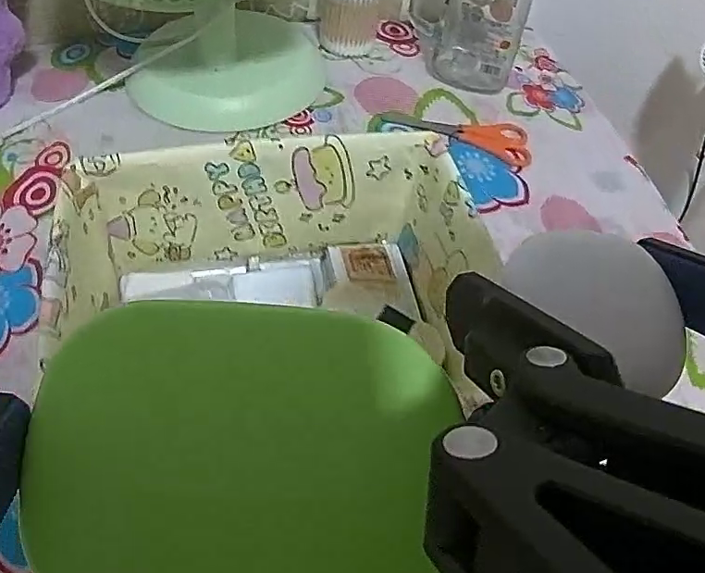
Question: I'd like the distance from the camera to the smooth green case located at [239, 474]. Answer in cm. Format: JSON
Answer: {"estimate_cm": 10.2}

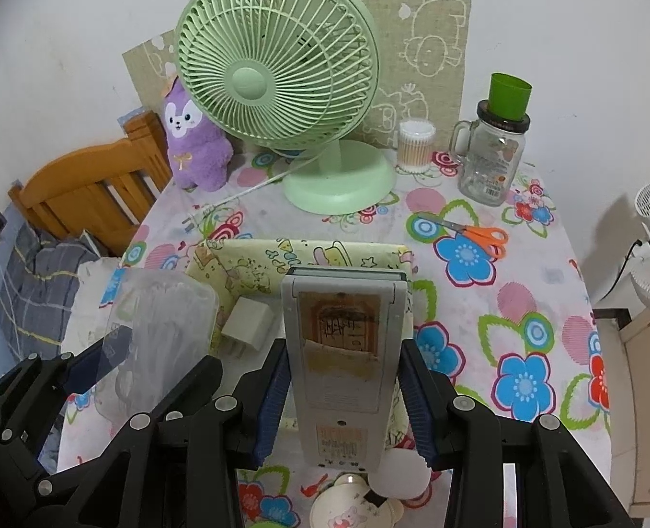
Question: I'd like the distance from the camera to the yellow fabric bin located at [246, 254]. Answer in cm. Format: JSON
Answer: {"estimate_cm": 26.7}

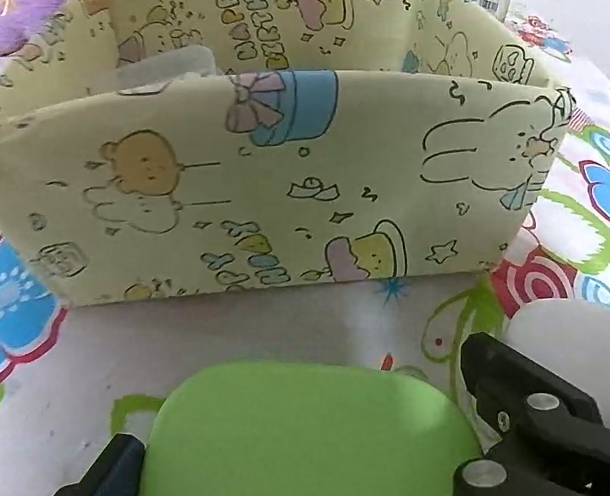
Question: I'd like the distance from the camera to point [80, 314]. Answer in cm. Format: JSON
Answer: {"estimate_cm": 17.6}

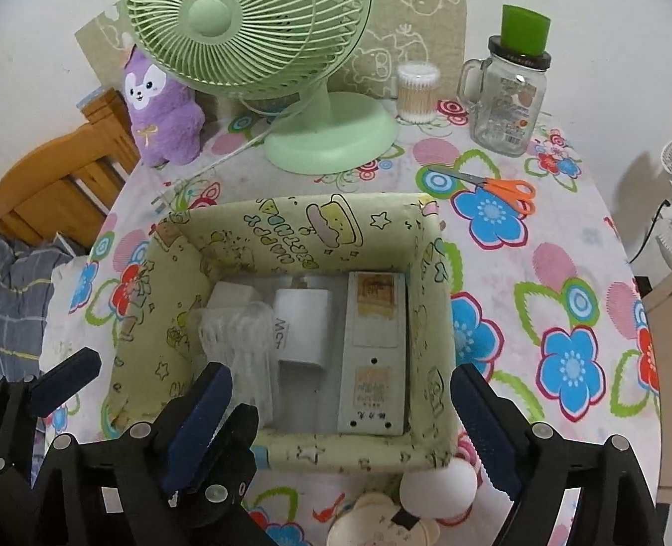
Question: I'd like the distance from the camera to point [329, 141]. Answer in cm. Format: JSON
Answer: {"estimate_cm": 33.8}

